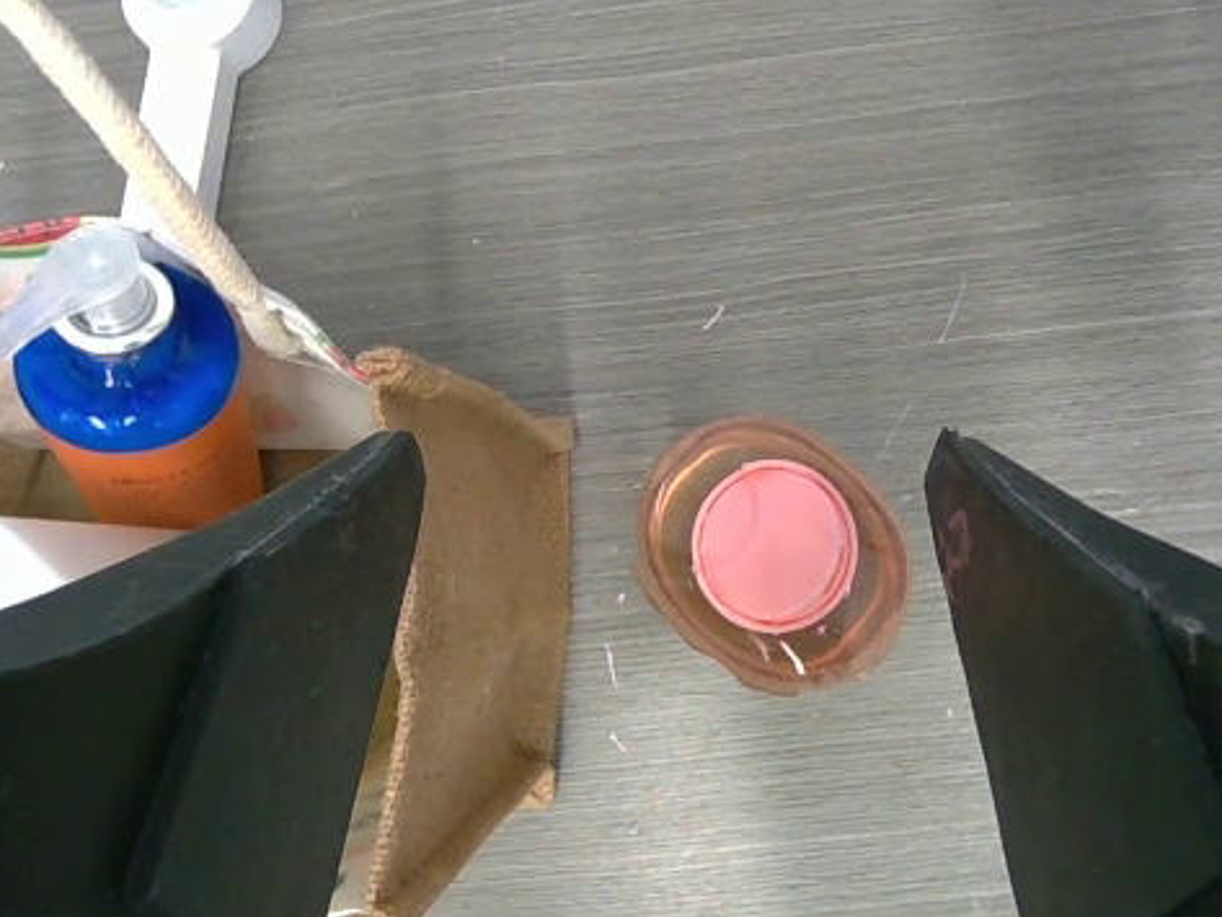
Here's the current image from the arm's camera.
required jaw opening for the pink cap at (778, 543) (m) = 0.033
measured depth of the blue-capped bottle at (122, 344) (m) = 0.255
